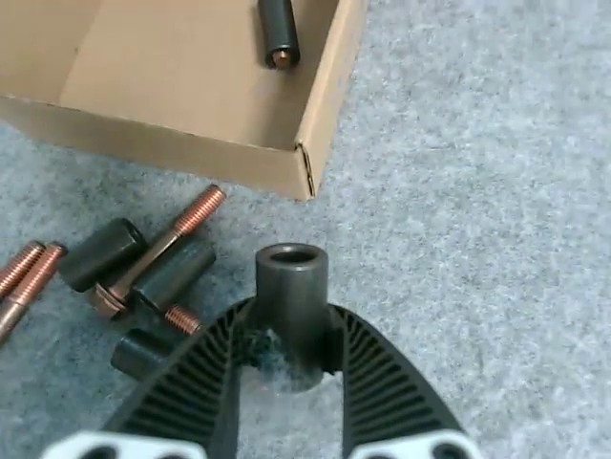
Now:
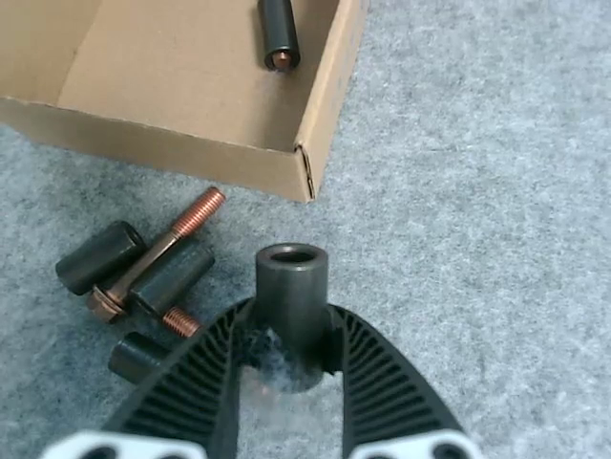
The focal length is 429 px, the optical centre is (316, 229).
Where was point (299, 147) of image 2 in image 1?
[299, 146]
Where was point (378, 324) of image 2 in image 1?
[377, 321]
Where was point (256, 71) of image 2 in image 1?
[257, 69]
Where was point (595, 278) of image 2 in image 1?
[592, 275]
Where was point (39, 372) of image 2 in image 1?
[43, 368]
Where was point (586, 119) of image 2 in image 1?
[585, 116]
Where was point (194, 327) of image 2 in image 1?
[195, 324]
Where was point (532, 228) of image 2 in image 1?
[530, 225]
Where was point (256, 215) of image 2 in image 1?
[257, 213]
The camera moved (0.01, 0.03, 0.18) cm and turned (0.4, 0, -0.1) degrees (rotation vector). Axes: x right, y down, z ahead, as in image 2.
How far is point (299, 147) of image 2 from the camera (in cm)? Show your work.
Match in image 1: (299, 146)
Lens distortion: small
Corrected for the turn = (299, 146) rotated by (-0.4, 0, 0.1) degrees = (299, 149)
Disparity in y = 149 - 147 = 2 px, too small to triangulate
Depth by eye ≈ 15.2 cm
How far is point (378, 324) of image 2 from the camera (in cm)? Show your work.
Match in image 1: (377, 321)
Lens distortion: small
Corrected for the turn = (377, 321) rotated by (-0.4, 0, 0.1) degrees = (377, 324)
Disparity in x = 377 - 378 = -1 px, too small to triangulate
Depth by eye ≈ 18.4 cm
